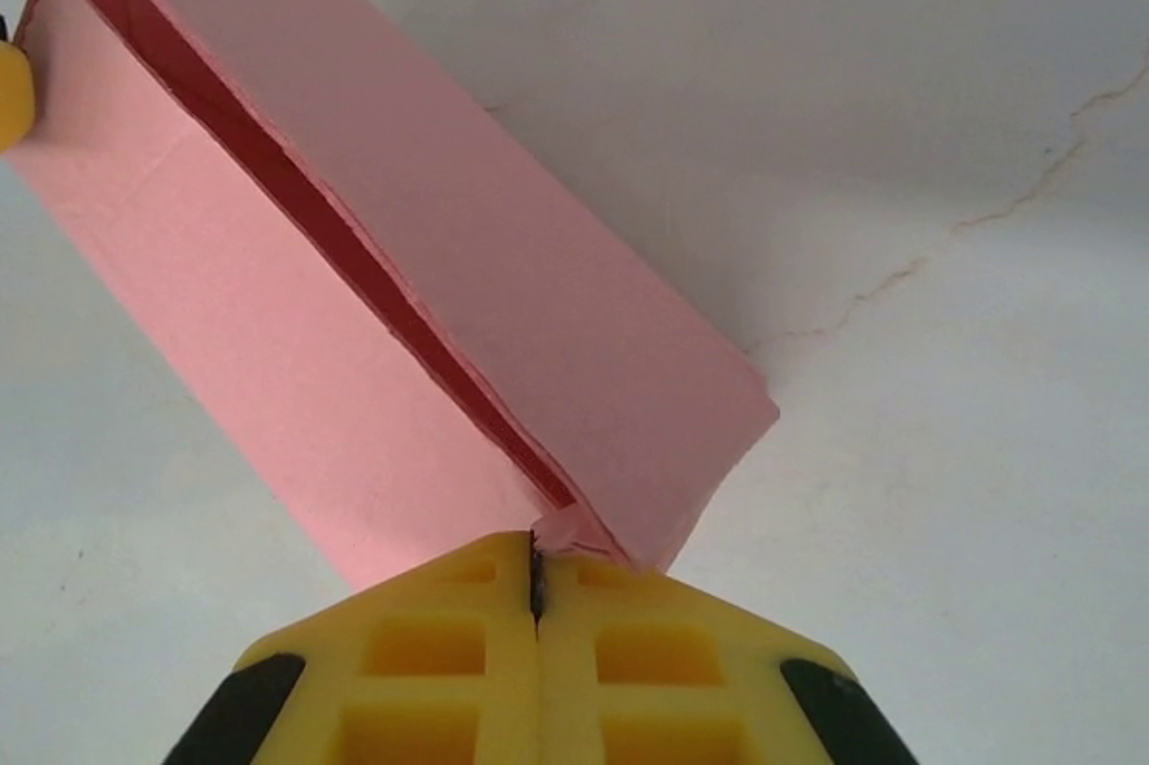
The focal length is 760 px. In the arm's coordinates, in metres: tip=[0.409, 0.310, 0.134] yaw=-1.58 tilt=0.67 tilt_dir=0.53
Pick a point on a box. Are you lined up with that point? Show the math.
Box: pixel (306, 306)
Where the gripper would land if lowered straight down: (704, 471)
Gap right in the image ~ -0.042 m
Gap up in the image ~ 0.036 m
Image right, in the arm's axes = (cos(yaw), sin(yaw)) = (cos(-1.58), sin(-1.58)) = (-0.009, -1.000)
Image up, in the arm's axes = (-sin(yaw), cos(yaw)) = (1.000, -0.009)
Move = gap right * image right + gap up * image up = -0.042 * (-0.009, -1.000) + 0.036 * (1.000, -0.009) = (0.036, 0.042) m
New position = tip + move = (0.409, 0.310) + (0.036, 0.042) = (0.445, 0.352) m
Length of the move = sqrt(0.036**2 + 0.042**2) = 0.055 m
Lined up (within 0.02 m)? 0.055 >= 0.02, so no
